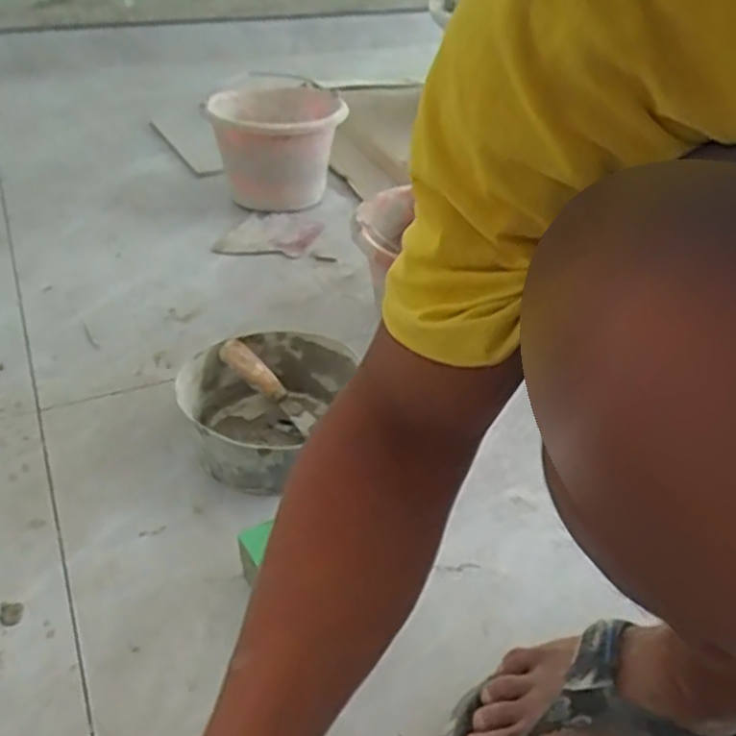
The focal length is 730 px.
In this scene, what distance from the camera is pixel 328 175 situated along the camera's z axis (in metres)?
1.29

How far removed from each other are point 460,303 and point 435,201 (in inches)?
1.58

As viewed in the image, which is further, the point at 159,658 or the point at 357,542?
the point at 159,658

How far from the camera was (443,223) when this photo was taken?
280 mm

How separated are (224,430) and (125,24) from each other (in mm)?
1739

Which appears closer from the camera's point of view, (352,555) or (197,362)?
(352,555)

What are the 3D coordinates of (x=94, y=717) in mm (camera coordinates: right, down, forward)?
(-189, 242, 506)

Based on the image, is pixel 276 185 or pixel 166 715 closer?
pixel 166 715

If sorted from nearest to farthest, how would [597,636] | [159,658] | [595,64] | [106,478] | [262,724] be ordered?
1. [595,64]
2. [262,724]
3. [597,636]
4. [159,658]
5. [106,478]

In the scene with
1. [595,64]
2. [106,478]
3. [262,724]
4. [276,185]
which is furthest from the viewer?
[276,185]

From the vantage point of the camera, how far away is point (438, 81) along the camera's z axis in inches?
10.30

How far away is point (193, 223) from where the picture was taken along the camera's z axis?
122.1 centimetres

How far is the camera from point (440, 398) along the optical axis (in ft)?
1.20

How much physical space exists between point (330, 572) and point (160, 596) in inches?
11.82

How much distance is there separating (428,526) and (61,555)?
0.38 metres

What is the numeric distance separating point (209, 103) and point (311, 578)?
1.02 meters

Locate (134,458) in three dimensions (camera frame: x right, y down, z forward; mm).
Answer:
(-228, 89, 713)

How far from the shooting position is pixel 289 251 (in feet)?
3.71

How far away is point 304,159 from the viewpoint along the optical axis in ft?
3.89

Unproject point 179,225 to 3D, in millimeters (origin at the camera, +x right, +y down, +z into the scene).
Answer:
(-311, -235, 1203)

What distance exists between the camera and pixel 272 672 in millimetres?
337

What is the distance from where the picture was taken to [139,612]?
0.58 m

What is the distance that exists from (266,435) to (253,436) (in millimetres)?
14
